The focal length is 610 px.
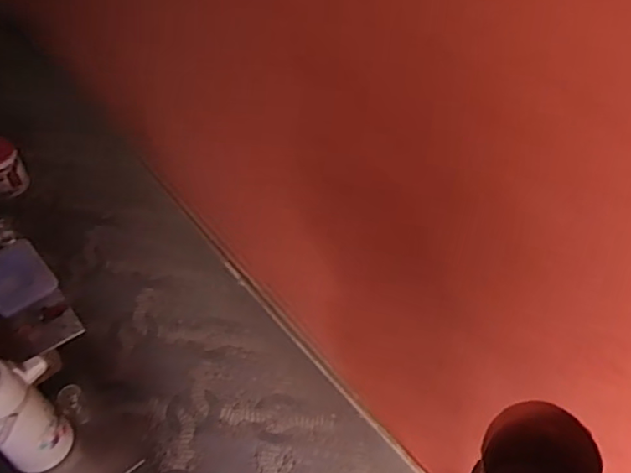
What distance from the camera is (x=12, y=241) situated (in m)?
1.941

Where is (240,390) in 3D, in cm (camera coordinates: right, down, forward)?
(-24.6, 51.4, 206.3)

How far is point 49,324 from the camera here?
1777 mm

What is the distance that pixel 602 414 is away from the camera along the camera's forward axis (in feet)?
3.412

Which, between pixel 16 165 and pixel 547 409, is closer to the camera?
pixel 547 409

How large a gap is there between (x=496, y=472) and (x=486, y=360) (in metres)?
1.516

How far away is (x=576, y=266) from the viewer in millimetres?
1064

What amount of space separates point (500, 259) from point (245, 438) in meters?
0.984

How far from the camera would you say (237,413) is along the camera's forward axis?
201.4 centimetres

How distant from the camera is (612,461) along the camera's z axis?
101.7 centimetres

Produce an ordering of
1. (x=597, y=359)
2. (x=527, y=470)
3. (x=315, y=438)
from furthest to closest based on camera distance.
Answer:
(x=315, y=438) > (x=597, y=359) > (x=527, y=470)

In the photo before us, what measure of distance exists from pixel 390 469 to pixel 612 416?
39.75 inches

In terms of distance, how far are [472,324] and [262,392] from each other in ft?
2.407

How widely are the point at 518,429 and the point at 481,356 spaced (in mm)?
1521

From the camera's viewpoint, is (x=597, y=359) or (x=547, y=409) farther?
(x=597, y=359)

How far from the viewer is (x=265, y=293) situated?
241.4cm

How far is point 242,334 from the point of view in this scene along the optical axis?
2206 millimetres

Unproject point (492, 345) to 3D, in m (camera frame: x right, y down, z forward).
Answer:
(0.543, 0.333, 1.843)

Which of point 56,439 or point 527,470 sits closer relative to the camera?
point 527,470

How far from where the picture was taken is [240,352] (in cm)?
213.7

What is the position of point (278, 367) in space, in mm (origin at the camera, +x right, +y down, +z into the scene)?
(-125, 454, 2128)

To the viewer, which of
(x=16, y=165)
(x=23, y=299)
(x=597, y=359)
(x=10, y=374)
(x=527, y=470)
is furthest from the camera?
(x=16, y=165)

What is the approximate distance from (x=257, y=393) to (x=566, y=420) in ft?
5.638
